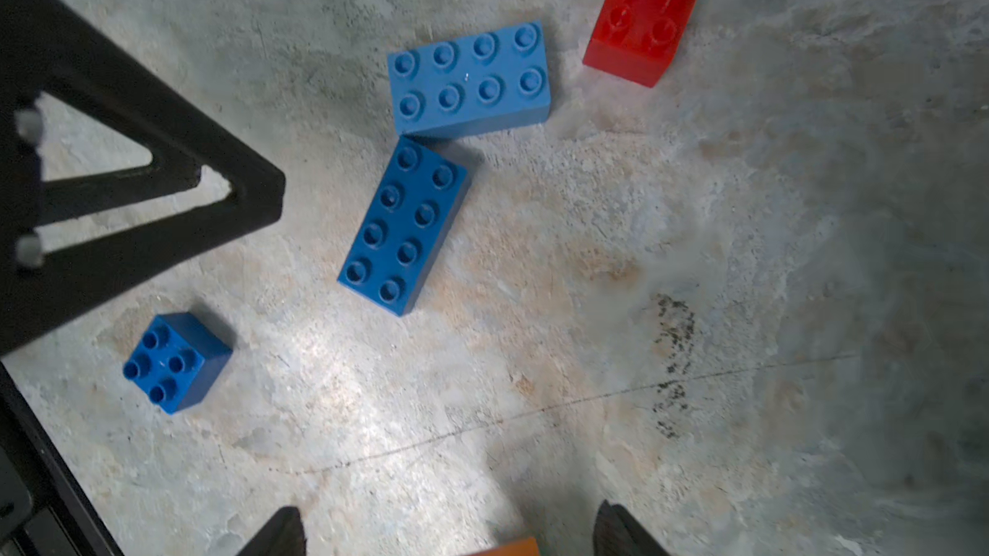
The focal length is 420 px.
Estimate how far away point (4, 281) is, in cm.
7.4
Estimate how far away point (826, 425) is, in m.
0.170
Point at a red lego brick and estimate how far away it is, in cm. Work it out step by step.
Location: (649, 0)
Opposite edges: (603, 6), (681, 36)
Size in the image = √((681 − 603)² + (36 − 6)²) = 84 px
True size ≈ 3.0 cm
Distance = focal length × true size ÷ size in the image = 420 × 3.0 ÷ 84 = 15.0 cm
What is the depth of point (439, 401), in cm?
19.2
